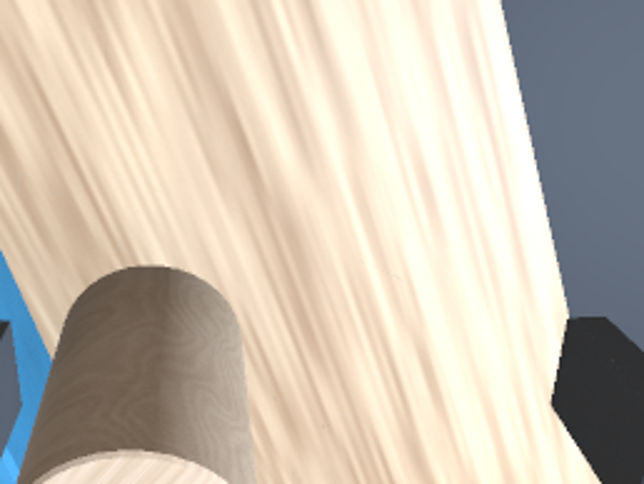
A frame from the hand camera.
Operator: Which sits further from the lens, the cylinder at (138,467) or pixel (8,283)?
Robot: pixel (8,283)
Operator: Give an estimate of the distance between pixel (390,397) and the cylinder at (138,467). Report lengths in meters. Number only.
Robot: 0.12
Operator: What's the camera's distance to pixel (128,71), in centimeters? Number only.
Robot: 20
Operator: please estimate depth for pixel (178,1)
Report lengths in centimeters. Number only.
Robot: 19
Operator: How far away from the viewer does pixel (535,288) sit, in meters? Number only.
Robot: 0.24
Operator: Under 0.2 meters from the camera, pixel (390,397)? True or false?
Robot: False
